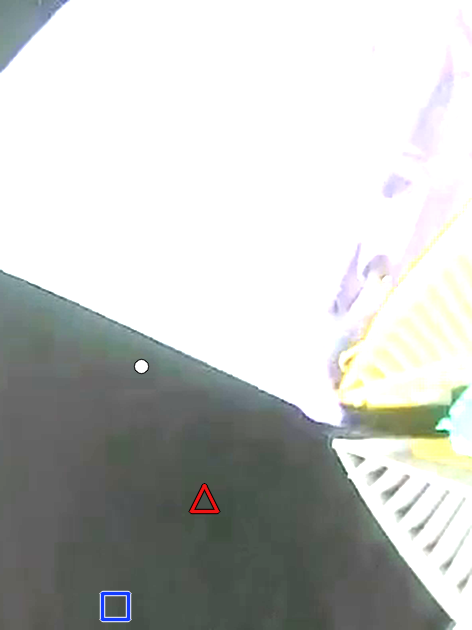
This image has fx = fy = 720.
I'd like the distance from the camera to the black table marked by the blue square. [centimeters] 27.7
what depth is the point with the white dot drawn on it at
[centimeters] 28.1
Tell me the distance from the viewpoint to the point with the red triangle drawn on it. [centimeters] 25.4
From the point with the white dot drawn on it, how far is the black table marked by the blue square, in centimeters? 9.4
